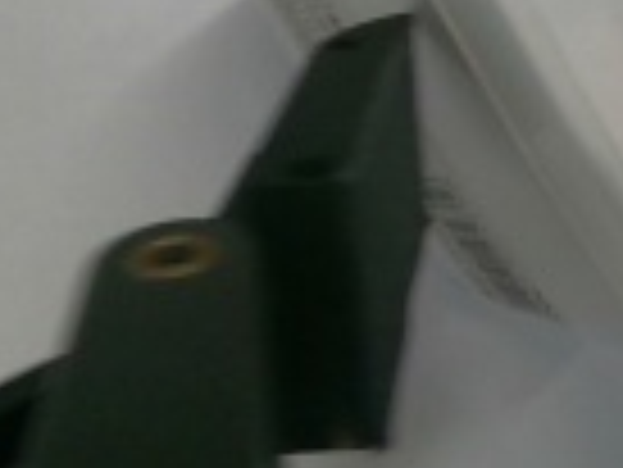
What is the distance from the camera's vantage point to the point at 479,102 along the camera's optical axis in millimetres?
104

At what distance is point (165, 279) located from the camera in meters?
0.08

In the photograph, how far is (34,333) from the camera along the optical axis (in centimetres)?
15.6

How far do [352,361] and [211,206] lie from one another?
0.08 metres

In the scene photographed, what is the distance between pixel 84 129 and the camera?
6.53 inches

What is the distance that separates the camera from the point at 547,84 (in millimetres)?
95

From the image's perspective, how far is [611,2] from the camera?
0.353 ft

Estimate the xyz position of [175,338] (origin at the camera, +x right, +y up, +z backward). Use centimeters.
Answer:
(-0.8, -0.7, -7.0)

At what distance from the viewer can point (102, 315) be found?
74 millimetres

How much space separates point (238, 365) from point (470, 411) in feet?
0.32

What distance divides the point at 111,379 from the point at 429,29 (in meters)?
0.05

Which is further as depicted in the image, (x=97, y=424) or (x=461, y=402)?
(x=461, y=402)

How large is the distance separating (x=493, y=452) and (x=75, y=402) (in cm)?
10.2

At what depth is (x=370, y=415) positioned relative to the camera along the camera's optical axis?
87 millimetres

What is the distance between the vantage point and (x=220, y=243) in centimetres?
8.0

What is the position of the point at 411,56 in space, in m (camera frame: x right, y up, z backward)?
(0.010, 0.019, -0.103)

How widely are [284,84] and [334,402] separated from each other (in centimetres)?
9.5

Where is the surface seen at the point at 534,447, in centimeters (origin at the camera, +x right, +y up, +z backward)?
(3.6, -3.4, -15.7)

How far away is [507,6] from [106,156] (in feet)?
0.28
